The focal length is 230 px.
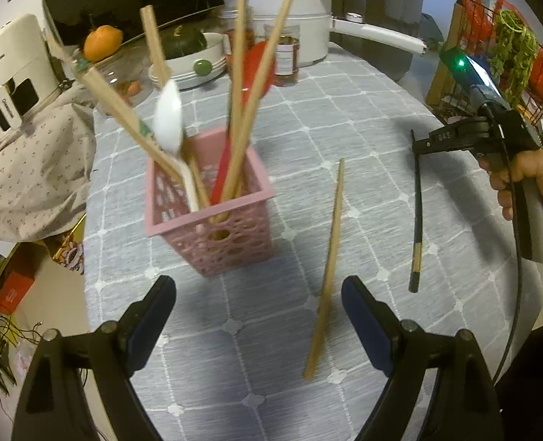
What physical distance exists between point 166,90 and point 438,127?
0.408 m

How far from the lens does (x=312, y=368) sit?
15.5 cm

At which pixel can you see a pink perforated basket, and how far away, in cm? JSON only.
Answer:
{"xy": [214, 210], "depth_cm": 12.0}

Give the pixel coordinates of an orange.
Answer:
(102, 42)

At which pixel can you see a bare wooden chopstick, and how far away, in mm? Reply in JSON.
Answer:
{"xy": [327, 274], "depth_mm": 196}

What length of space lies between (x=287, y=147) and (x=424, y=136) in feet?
0.737

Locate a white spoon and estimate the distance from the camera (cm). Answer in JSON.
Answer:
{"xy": [169, 113], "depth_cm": 11.6}

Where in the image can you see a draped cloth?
(31, 177)

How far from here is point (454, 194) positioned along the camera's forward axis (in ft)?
0.755

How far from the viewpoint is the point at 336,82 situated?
0.354 metres

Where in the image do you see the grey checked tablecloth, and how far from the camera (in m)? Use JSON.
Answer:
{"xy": [361, 106], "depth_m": 0.319}

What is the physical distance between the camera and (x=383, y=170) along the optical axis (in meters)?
0.254

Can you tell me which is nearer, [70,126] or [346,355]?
[346,355]

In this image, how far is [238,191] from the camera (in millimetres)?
160

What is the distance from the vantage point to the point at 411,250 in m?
0.202

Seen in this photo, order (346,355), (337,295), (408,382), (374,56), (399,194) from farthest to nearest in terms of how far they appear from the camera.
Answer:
1. (374,56)
2. (399,194)
3. (337,295)
4. (346,355)
5. (408,382)

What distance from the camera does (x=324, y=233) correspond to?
21.8 centimetres

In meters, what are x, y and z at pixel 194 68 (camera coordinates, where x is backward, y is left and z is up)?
(-0.295, 0.120, 0.245)

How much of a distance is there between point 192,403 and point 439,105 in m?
0.814

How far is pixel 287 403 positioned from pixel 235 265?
0.131 metres

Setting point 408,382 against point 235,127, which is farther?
point 235,127

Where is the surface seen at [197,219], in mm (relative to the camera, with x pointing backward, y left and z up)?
(-118, 39, 0)

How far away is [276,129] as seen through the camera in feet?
0.965
